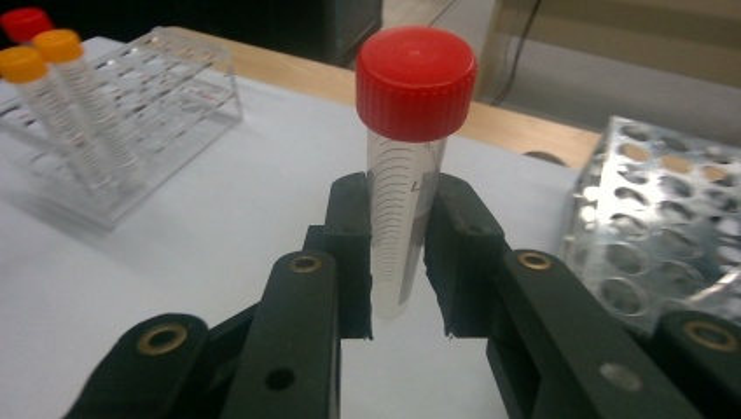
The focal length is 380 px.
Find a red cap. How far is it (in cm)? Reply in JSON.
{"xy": [415, 77], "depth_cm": 6.0}
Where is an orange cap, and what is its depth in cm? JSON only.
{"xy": [23, 68], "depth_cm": 19.7}
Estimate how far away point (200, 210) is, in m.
0.290
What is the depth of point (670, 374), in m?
0.057
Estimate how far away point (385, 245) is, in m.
0.093
